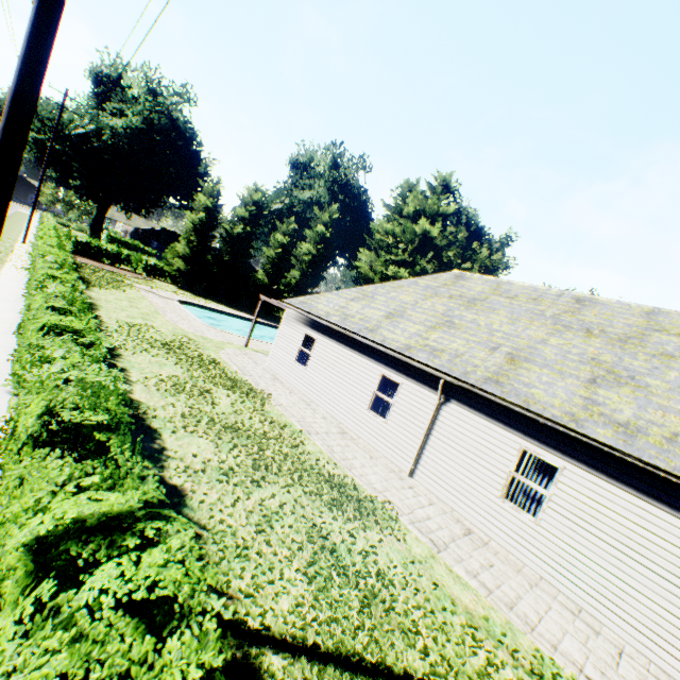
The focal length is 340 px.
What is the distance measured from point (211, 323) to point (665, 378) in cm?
3051

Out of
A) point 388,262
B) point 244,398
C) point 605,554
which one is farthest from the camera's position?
point 388,262

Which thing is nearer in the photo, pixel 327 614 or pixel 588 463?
pixel 327 614

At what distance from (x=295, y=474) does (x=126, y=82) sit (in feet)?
161

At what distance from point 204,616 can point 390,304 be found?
13.2 metres

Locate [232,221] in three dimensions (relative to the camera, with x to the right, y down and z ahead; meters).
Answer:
(-12.07, -13.26, 38.06)

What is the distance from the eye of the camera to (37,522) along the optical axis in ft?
8.49

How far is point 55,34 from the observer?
344 cm

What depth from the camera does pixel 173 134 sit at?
4697 centimetres

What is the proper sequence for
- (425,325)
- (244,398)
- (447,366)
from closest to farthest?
(447,366)
(244,398)
(425,325)

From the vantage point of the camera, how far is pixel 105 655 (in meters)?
2.09

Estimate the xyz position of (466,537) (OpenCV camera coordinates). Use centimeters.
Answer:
(313, 485, 838)

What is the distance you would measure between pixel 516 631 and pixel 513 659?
0.73 metres

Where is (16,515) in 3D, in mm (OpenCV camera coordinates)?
(-2596, 1411, 2729)

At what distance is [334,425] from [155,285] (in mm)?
26860

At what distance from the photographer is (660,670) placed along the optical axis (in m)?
6.29

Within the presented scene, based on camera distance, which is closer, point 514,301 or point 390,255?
point 514,301

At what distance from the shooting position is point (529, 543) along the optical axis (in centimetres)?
814

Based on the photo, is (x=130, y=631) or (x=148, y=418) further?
(x=148, y=418)

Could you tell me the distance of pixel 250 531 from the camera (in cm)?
582

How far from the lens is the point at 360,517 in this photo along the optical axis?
24.2 ft

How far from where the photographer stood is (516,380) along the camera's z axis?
30.9 ft

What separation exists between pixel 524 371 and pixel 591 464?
2846mm
